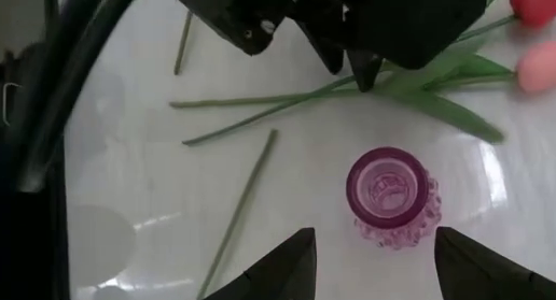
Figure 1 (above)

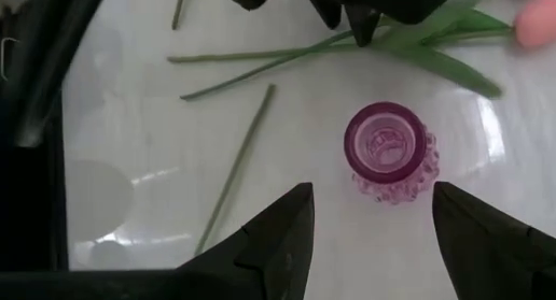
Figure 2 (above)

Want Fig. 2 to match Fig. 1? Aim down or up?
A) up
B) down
A
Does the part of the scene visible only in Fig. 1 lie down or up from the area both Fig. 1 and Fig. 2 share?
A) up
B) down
A
